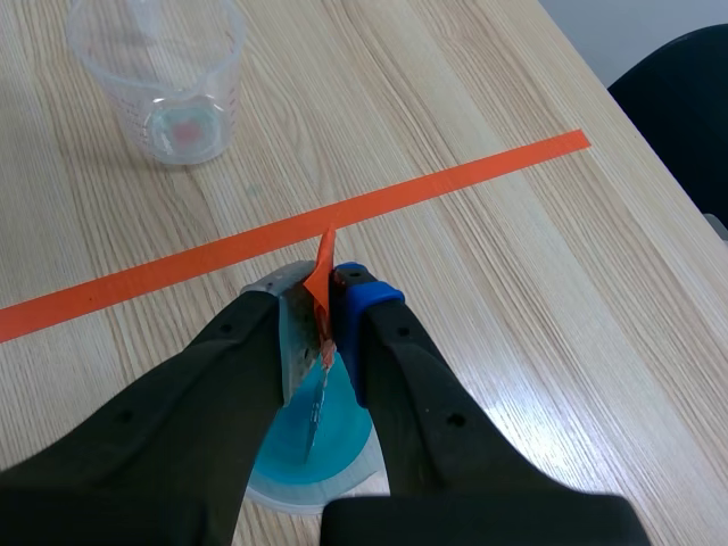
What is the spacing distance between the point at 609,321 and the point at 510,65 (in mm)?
259

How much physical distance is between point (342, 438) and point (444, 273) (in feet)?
0.457

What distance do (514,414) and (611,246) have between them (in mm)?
176

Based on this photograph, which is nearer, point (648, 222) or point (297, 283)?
point (297, 283)

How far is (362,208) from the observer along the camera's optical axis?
0.337 meters

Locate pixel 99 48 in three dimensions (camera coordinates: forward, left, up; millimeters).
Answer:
(262, 162, 133)

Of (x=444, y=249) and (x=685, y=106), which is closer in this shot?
(x=444, y=249)

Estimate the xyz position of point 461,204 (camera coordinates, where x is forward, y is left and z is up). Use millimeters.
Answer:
(359, -73, 53)

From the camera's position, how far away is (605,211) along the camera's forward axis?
0.390m

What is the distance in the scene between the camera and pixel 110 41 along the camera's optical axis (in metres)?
0.271

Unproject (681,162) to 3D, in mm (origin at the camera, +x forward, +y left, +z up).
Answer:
(475, -336, 117)

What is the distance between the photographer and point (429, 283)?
0.327 meters

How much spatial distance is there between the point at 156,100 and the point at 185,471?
0.761 feet

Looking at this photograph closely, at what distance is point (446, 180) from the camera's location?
1.194ft

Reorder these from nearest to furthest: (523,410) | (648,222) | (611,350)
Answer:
1. (523,410)
2. (611,350)
3. (648,222)

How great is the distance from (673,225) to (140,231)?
0.443 metres

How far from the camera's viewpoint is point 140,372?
0.861 ft

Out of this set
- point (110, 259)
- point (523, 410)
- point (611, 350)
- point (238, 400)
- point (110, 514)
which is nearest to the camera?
point (110, 514)

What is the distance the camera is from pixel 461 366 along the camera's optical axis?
0.308 m

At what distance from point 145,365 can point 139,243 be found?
81 mm

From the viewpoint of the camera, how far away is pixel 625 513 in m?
0.045

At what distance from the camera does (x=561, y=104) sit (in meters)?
0.426

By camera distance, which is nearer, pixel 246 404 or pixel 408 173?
pixel 246 404
